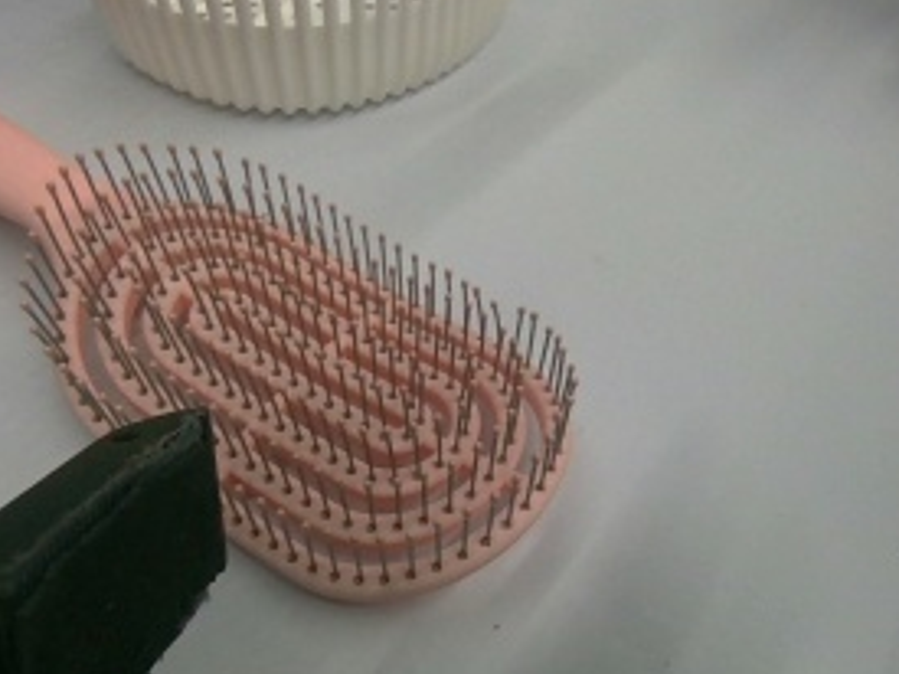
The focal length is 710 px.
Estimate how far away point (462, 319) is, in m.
0.190
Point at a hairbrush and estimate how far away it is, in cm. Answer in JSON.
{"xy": [220, 299], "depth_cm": 17.1}
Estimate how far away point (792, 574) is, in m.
0.160
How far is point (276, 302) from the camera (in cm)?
17.4
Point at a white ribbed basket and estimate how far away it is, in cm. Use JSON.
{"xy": [269, 50], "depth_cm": 20.2}
